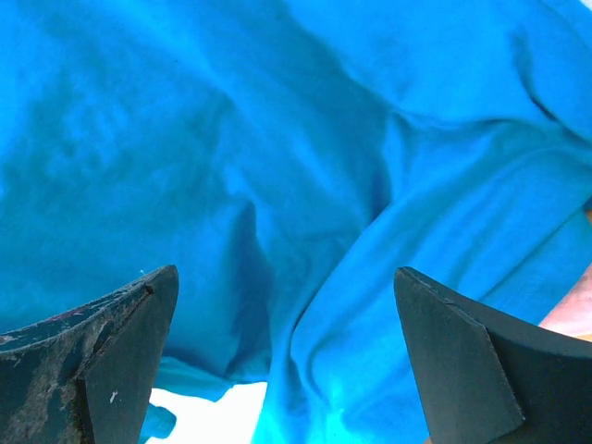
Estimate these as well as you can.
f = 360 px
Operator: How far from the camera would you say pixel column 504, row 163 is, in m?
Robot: 0.195
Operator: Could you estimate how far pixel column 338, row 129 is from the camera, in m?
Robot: 0.221
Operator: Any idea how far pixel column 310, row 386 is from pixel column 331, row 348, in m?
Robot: 0.044
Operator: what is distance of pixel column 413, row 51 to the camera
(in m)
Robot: 0.198
